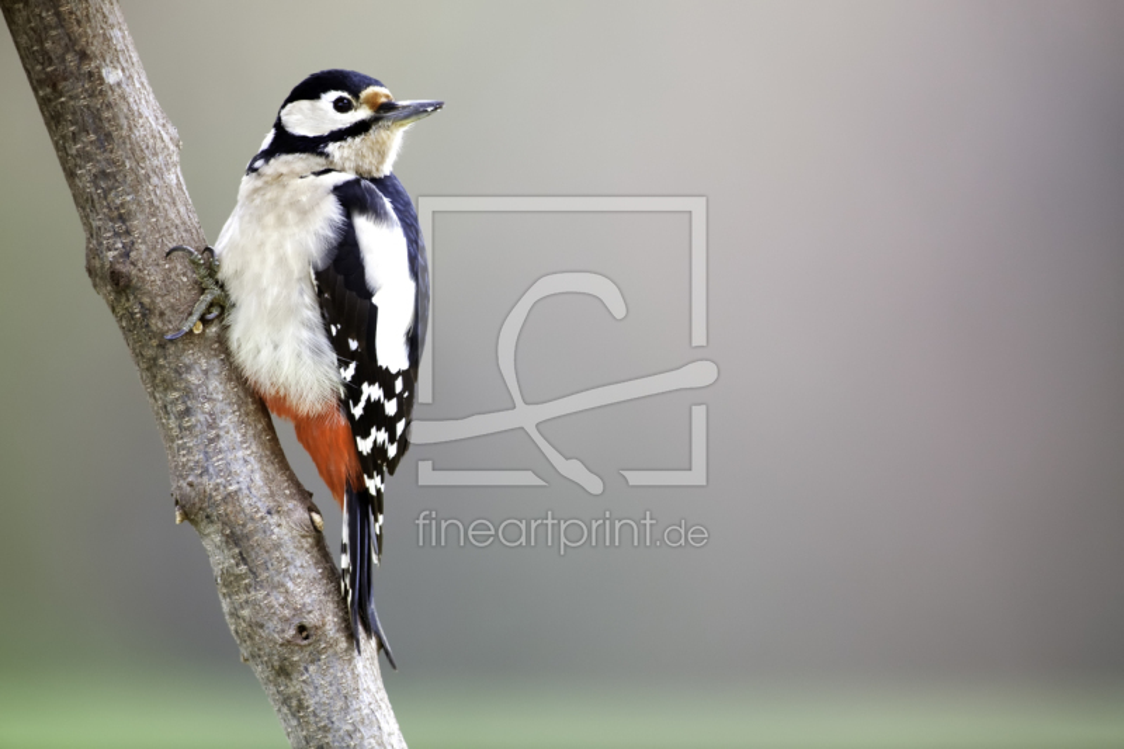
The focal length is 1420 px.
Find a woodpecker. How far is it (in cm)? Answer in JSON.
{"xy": [328, 298], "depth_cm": 51.0}
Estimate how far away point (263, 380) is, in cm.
49.6
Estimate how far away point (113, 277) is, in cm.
47.5
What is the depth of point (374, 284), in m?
0.513
